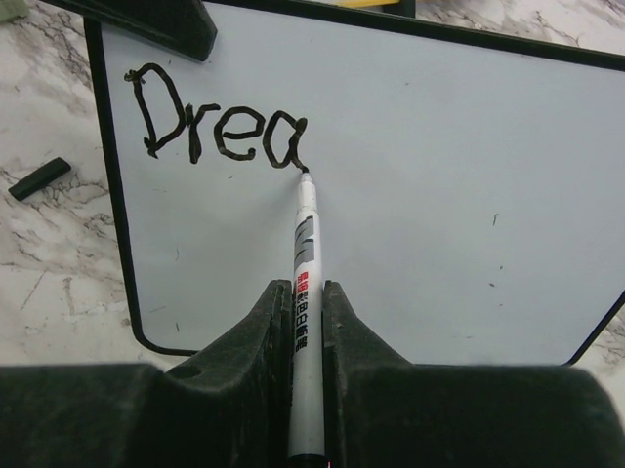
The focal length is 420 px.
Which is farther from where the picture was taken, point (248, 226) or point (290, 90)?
point (248, 226)

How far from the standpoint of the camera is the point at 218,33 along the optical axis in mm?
160

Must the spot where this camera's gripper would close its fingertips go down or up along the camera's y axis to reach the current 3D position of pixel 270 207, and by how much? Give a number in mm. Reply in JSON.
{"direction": "up", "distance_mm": 33}

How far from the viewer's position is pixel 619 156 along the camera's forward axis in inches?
7.73

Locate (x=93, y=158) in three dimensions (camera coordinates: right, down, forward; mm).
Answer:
(-165, -57, 321)

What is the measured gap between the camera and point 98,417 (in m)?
0.03

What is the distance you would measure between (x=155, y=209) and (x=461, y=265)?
16.3 centimetres

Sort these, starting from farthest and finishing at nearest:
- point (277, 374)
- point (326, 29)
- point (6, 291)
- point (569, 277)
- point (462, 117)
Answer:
point (6, 291)
point (569, 277)
point (462, 117)
point (326, 29)
point (277, 374)

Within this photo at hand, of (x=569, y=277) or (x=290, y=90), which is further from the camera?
(x=569, y=277)

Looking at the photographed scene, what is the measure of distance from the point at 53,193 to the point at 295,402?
28.4cm

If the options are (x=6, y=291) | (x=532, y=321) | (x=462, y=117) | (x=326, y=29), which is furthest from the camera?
(x=6, y=291)

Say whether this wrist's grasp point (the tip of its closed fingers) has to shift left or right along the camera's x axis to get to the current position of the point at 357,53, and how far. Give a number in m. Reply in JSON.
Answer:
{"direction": "right", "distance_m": 0.019}

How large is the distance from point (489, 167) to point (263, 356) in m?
0.16

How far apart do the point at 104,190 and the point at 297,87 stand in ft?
0.68

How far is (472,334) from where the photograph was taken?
26.6 cm

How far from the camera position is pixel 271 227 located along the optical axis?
0.699ft

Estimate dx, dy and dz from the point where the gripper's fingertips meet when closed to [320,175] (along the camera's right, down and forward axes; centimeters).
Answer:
(0.5, -4.8, 4.7)

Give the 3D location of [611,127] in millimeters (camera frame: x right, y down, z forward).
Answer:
(137, -49, 188)

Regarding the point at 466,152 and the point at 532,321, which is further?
the point at 532,321

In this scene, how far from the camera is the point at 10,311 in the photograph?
0.28 m

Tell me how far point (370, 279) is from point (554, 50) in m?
0.14

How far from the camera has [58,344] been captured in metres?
0.28

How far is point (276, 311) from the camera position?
0.364 feet

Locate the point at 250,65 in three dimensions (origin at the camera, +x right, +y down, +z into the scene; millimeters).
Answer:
(-24, -66, 167)

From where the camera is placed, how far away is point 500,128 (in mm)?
186

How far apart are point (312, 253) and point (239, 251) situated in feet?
0.26

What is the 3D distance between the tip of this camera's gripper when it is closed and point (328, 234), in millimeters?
71
